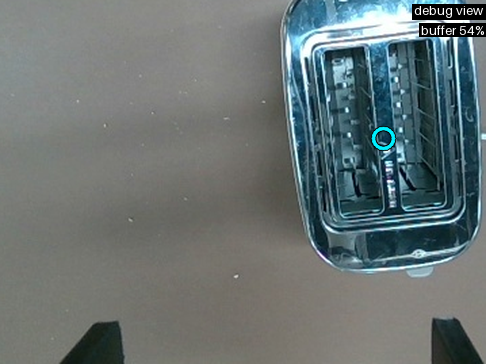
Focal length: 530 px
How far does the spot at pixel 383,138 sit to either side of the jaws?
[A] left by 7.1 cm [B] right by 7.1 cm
B
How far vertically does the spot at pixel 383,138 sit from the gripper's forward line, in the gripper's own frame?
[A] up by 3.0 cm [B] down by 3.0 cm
A
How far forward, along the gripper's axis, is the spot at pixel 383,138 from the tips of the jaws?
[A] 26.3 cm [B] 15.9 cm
A
